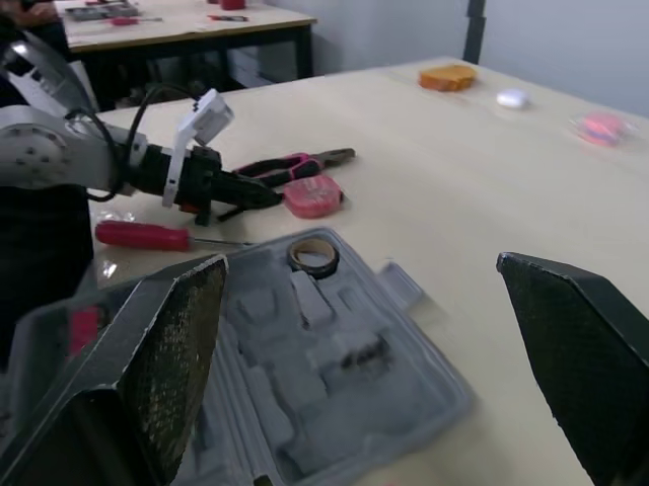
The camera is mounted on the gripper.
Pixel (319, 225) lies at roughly 15.4 in from the camera.
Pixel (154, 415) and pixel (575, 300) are 2.9 in apart.
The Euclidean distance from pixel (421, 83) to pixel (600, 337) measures 30.6 in.
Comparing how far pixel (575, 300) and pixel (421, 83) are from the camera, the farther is pixel (421, 83).
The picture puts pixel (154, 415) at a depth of 2.4 in.
